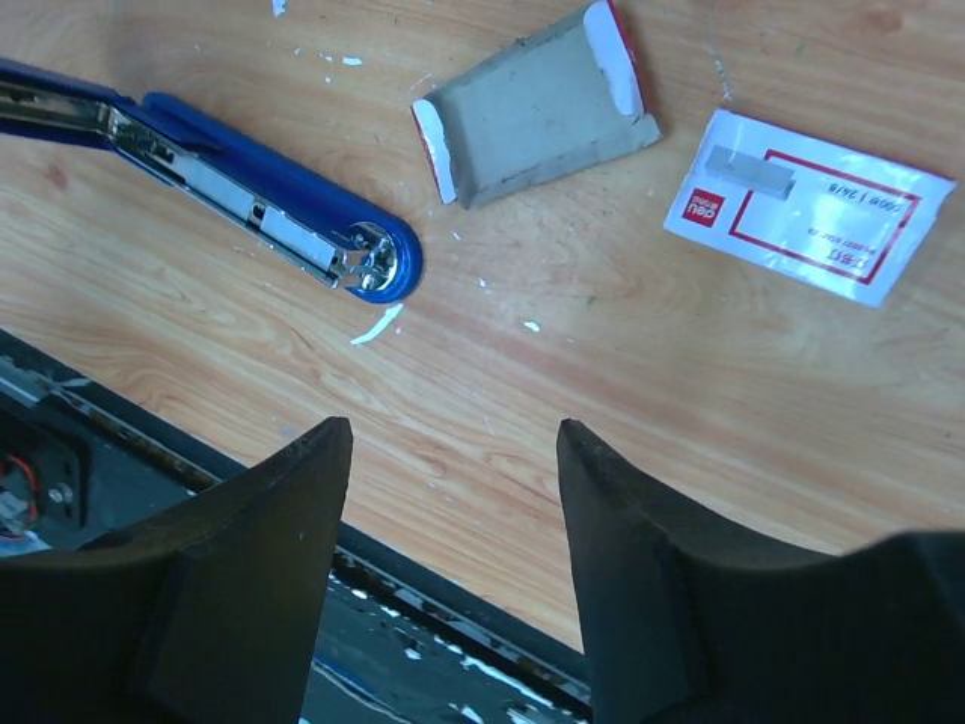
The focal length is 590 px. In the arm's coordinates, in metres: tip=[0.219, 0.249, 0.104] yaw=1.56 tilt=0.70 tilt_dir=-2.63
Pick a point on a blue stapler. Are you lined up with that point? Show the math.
Blue stapler: pixel (356, 248)
Going straight down, the gripper lands at: (552, 349)
Gap right in the image ≈ -0.071 m
Gap up in the image ≈ 0.039 m
Image right, in the arm's axes = (cos(yaw), sin(yaw)) = (cos(1.56), sin(1.56)) = (0.011, 1.000)
Image up, in the arm's axes = (-sin(yaw), cos(yaw)) = (-1.000, 0.011)
Move = gap right × image right + gap up × image up = -0.071 × (0.011, 1.000) + 0.039 × (-1.000, 0.011) = (-0.040, -0.071) m
Target = tip + move = (0.219, 0.249) + (-0.040, -0.071) = (0.179, 0.178) m
Length of the move = √((-0.040)² + (-0.071)²) = 0.081 m
Lined up (within 0.02 m)? 0.081 ≥ 0.02, so no
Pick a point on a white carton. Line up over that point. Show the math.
White carton: pixel (836, 217)
Going straight down, the gripper lands at: (552, 349)
Gap right in the image ≈ 0.088 m
Gap up in the image ≈ 0.053 m
Image right, in the arm's axes = (cos(yaw), sin(yaw)) = (cos(1.56), sin(1.56)) = (0.011, 1.000)
Image up, in the arm's axes = (-sin(yaw), cos(yaw)) = (-1.000, 0.011)
Move = gap right × image right + gap up × image up = 0.088 × (0.011, 1.000) + 0.053 × (-1.000, 0.011) = (-0.052, 0.089) m
Target = tip + move = (0.219, 0.249) + (-0.052, 0.089) = (0.167, 0.338) m
Length of the move = √((-0.052)² + 0.089²) = 0.103 m
Lined up already (within 0.02 m)? 0.103 ≥ 0.02, so no
